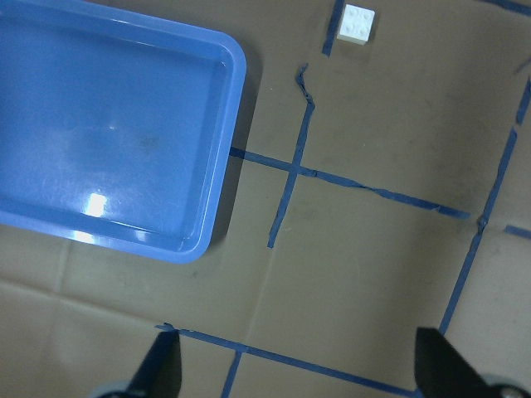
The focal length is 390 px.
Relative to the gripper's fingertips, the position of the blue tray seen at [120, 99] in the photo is higher.
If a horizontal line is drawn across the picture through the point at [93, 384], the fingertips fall above it.
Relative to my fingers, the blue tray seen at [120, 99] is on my left.
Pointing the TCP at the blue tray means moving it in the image up.
